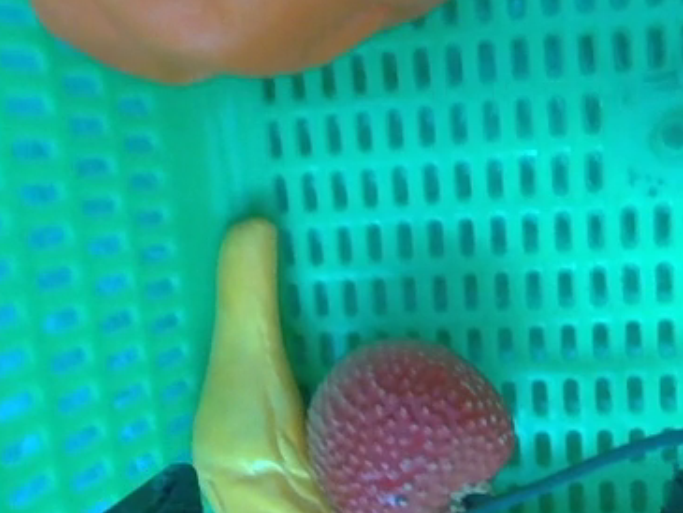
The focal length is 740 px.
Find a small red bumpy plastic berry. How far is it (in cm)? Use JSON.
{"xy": [405, 437], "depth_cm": 13.8}
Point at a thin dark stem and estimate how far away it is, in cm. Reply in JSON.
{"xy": [582, 472], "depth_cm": 15.6}
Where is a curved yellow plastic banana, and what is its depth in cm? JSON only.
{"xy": [236, 395], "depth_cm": 14.9}
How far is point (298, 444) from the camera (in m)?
0.150
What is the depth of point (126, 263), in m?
0.137
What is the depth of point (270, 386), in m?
0.151
